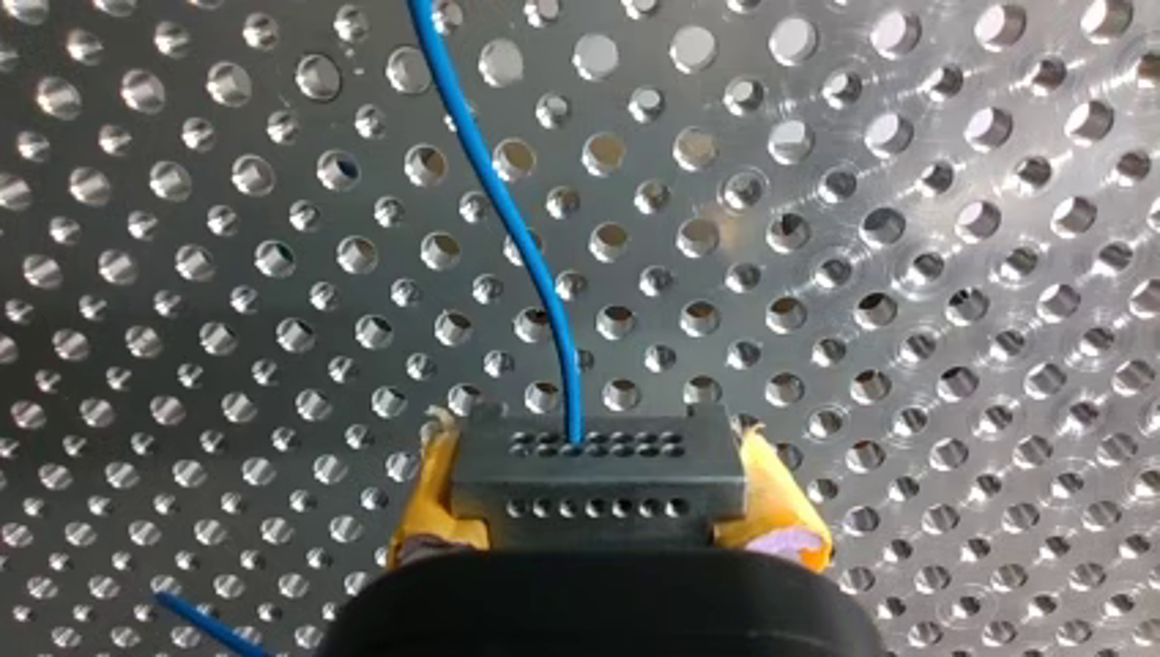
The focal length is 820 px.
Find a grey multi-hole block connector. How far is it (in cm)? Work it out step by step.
Position in the image: (633, 488)
Edge pixels: (452, 480), (742, 476)
Size in pixels = sqrt((742 - 452)^2 + (480 - 476)^2) = 290 px
Real size ≈ 4.1 cm
Distance from the camera = focal length * real size / size in pixels = 820 * 4.1 / 290 = 11.6 cm
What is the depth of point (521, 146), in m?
0.183
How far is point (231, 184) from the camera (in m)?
0.190
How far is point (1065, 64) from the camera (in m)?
0.166
